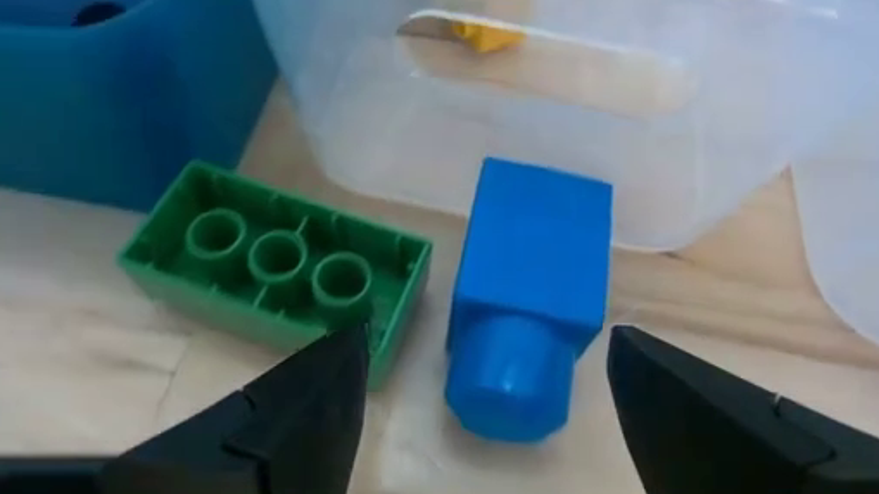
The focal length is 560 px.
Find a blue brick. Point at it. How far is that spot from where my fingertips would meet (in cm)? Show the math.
Where the fingertips would meet: pixel (491, 345), depth ~ 10.9 cm
Blue brick: pixel (524, 308), depth ~ 11.3 cm
Ahead = object depth - fingertip depth = 11.3 - 10.9 = 0.4 cm
Right of the fingertips ~ 0.7 cm
Down from the fingertips ~ -0.7 cm
Distance = sqrt(ahead**2 + right**2 + down**2) = sqrt(0.4**2 + 0.7**2 + (-0.7)**2) = 1.1 cm
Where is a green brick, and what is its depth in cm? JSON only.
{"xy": [277, 266], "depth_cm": 13.4}
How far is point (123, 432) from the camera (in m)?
0.13
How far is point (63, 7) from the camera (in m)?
0.14
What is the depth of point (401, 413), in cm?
13.4
